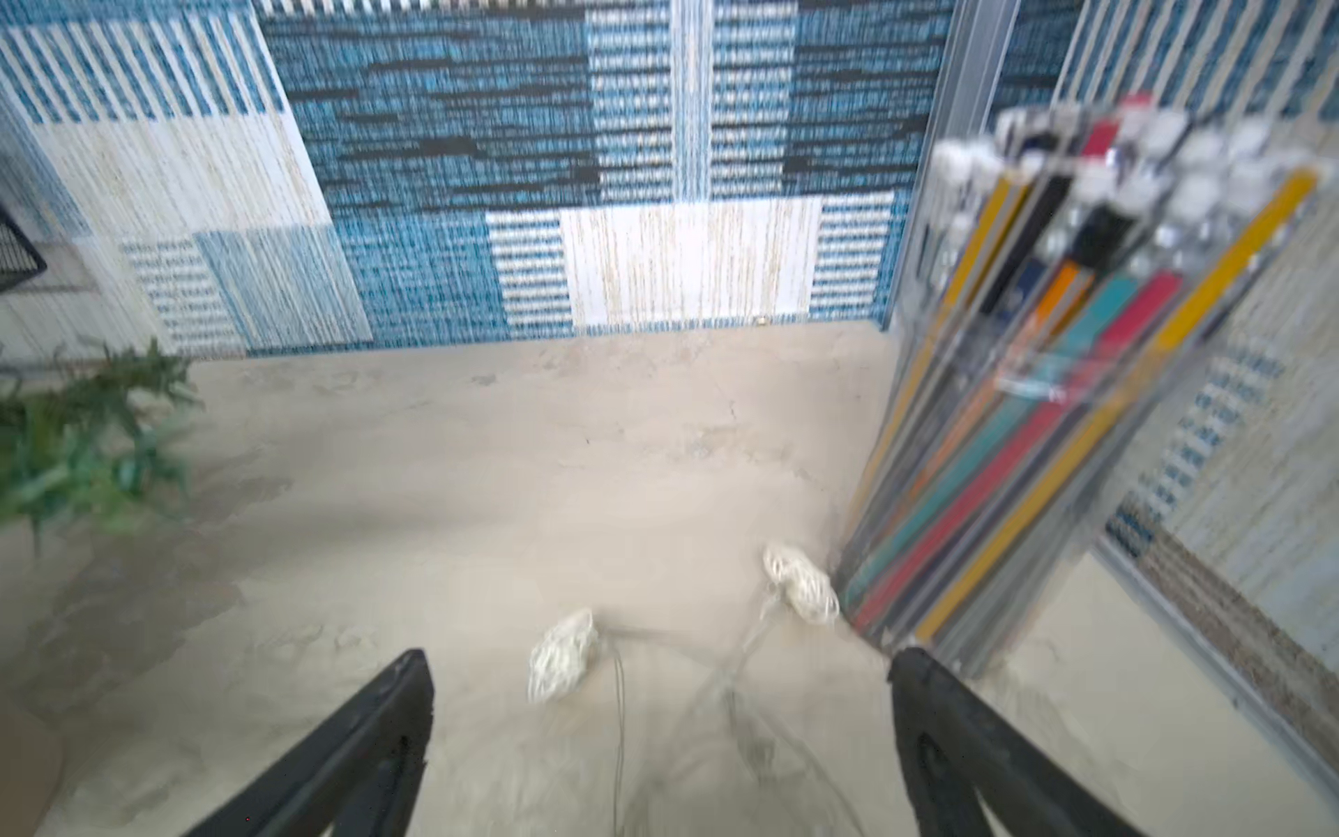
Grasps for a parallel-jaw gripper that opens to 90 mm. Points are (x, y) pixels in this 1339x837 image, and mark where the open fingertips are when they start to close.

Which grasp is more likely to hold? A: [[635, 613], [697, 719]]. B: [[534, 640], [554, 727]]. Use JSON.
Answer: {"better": "B", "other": "misses"}

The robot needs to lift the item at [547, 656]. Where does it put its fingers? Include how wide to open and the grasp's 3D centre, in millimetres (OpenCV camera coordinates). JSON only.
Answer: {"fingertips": [[549, 615], [594, 735]], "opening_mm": 57, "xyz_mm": [-40, 104, 205]}

